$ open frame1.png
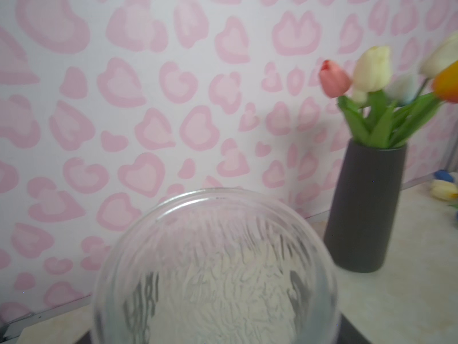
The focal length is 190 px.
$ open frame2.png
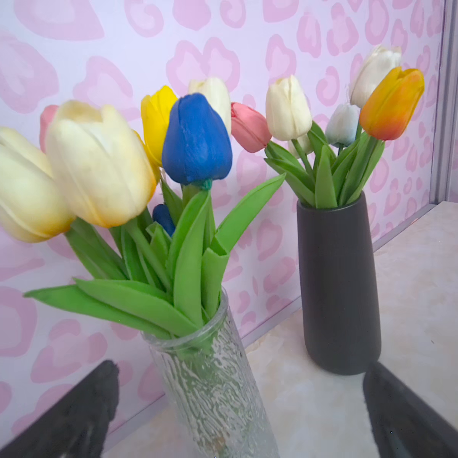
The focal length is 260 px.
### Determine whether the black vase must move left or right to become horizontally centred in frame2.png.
left

